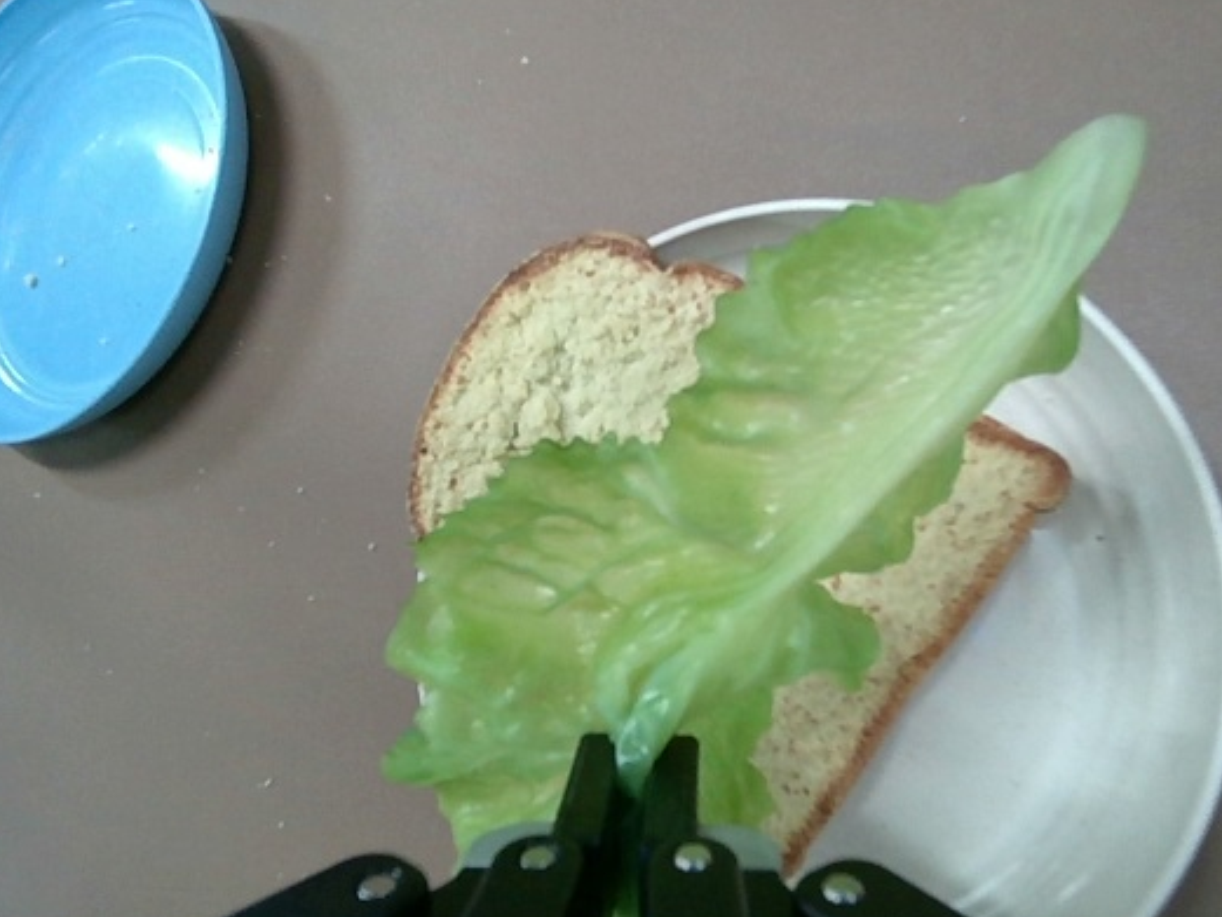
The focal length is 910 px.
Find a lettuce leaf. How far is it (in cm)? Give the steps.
Position in the image: (627, 589)
Edge pixels: (443, 810), (1125, 204)
Apparent size = √((1125 − 443)² + (810 − 204)²) = 912 px
Physical size ≈ 15.6 cm
Depth = focal length × physical size ÷ apparent size = 910 × 15.6 ÷ 912 = 15.6 cm
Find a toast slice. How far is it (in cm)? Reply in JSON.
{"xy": [580, 348], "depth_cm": 22.6}
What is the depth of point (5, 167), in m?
0.39
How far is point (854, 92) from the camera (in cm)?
25.3
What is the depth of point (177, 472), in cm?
33.7
